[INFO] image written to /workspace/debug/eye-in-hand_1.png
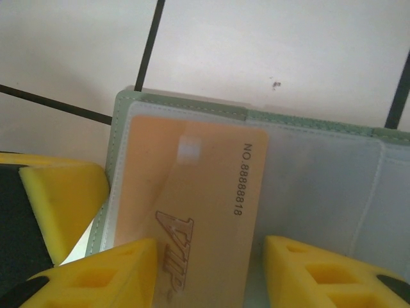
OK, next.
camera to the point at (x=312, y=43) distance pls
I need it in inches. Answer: Roughly 3.7 inches
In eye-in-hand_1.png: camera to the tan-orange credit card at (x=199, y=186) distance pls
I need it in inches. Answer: Roughly 3.6 inches
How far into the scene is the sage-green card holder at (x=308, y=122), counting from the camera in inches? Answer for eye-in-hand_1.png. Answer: Roughly 3.6 inches
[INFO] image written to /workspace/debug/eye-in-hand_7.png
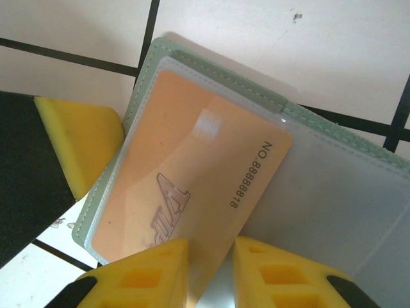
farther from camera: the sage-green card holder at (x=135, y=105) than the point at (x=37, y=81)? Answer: No
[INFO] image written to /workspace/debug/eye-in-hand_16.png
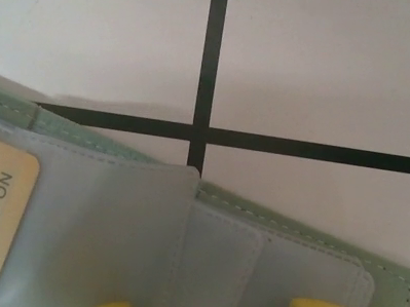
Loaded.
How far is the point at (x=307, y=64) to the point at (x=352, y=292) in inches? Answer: Roughly 2.2 inches
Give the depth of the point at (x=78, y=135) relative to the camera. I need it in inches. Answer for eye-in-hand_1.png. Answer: Roughly 4.8 inches
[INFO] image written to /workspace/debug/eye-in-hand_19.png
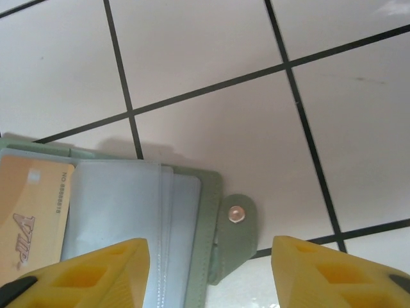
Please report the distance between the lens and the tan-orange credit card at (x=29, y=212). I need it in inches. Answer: Roughly 6.4 inches
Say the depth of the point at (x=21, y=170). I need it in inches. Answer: Roughly 6.7 inches
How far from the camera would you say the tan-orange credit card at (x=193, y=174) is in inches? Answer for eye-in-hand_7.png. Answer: Roughly 3.6 inches
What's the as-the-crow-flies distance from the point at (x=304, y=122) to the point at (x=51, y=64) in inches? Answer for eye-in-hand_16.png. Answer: Roughly 2.5 inches
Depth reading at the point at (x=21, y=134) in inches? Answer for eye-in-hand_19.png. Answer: Roughly 6.8 inches
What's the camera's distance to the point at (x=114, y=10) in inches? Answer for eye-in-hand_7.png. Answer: Roughly 4.4 inches
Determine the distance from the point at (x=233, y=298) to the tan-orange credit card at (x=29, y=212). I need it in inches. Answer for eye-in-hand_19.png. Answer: Roughly 5.5 inches
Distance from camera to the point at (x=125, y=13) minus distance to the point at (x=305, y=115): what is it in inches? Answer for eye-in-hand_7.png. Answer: Roughly 1.0 inches
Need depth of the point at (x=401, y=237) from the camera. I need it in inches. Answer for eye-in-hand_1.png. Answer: Roughly 3.3 inches
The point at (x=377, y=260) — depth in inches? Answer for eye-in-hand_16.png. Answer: Roughly 3.8 inches
